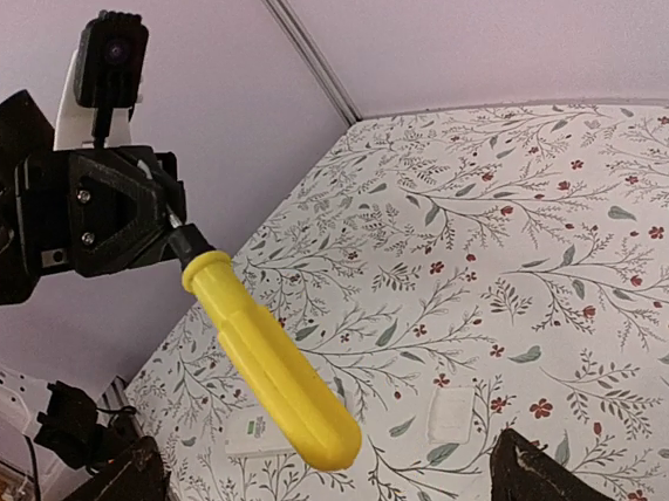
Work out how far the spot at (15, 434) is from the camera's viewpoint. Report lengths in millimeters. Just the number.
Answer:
505
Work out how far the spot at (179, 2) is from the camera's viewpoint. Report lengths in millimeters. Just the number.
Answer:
600
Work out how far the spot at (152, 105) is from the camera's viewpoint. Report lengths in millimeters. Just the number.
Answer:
612
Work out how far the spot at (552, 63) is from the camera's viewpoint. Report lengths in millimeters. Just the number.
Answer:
487
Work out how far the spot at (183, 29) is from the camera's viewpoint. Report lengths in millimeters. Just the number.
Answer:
617
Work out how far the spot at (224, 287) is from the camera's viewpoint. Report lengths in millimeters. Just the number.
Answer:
125
